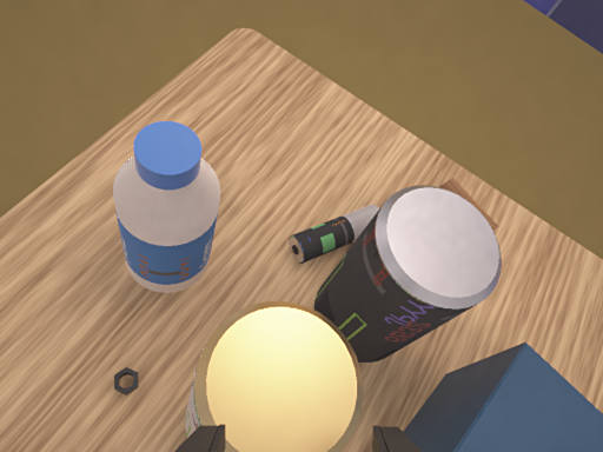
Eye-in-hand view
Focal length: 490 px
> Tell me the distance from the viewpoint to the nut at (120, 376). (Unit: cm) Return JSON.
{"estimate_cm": 27.9}
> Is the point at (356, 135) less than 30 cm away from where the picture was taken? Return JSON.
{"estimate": false}
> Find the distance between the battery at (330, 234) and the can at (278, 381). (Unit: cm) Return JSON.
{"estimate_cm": 16.5}
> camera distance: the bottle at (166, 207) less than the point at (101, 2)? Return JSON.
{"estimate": true}
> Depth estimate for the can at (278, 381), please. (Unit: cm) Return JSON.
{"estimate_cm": 18.3}
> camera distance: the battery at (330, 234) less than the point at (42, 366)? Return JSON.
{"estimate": false}
